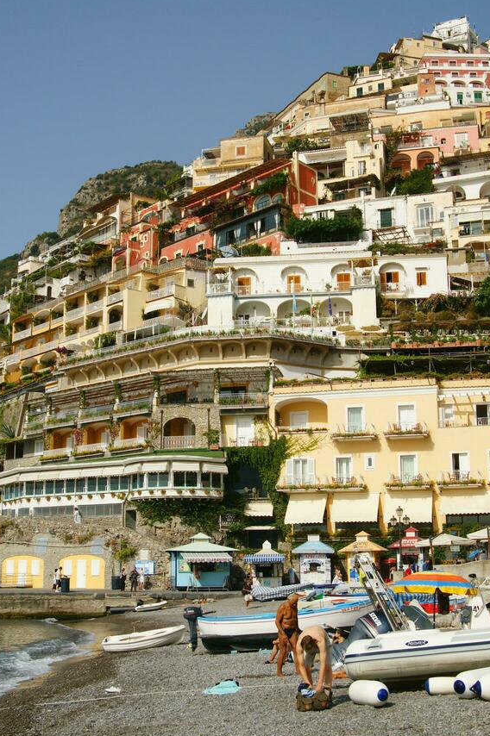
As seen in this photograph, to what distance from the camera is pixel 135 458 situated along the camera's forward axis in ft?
132

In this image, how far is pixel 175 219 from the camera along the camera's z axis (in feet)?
237

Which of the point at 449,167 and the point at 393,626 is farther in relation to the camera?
the point at 449,167

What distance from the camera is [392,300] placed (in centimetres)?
5264

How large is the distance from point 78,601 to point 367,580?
76.0 feet

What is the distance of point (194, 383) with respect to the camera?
151 ft

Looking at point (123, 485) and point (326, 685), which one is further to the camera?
point (123, 485)

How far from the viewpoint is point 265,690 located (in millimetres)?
14776

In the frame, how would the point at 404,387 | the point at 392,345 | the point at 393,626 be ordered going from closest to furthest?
the point at 393,626
the point at 404,387
the point at 392,345

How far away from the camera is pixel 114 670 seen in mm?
20395

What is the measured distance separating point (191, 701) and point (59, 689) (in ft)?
14.8

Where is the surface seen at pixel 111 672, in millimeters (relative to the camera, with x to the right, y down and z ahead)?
(-3096, 7082, 20066)

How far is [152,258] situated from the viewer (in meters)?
69.2

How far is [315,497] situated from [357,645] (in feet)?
83.4

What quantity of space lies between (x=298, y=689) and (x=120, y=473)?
2854cm

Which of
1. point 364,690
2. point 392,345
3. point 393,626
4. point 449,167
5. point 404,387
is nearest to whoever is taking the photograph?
point 364,690

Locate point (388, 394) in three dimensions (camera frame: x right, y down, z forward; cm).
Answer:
(656, 120, 3945)

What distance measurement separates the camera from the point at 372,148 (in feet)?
237

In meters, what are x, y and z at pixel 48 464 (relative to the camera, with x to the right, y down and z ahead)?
(-10.91, 5.39, 47.92)

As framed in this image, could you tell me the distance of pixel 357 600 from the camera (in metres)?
21.0

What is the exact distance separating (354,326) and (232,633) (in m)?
32.2

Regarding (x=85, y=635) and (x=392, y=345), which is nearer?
(x=85, y=635)

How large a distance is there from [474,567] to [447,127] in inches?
2220
